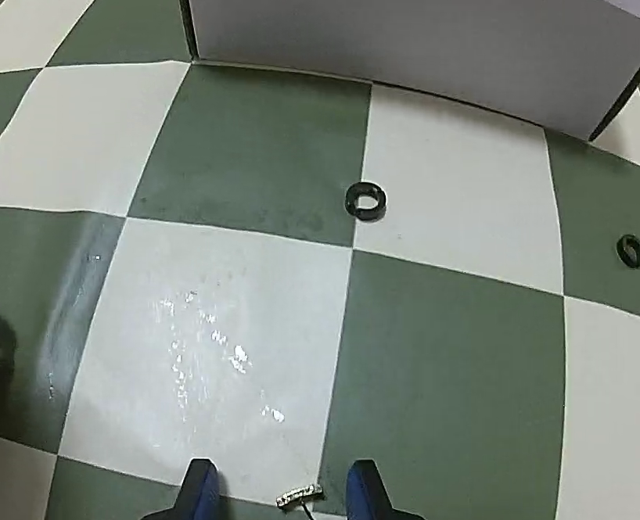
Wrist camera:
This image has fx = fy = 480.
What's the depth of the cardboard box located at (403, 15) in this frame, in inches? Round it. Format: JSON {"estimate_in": 6}
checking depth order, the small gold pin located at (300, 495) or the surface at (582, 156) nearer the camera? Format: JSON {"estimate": "small gold pin located at (300, 495)"}
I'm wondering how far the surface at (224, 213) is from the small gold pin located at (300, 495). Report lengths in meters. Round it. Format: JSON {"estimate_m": 0.09}
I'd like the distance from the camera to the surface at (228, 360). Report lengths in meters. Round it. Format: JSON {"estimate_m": 0.13}
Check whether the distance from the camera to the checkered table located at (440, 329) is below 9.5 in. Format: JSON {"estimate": true}
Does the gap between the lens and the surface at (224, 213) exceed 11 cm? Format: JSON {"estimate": true}
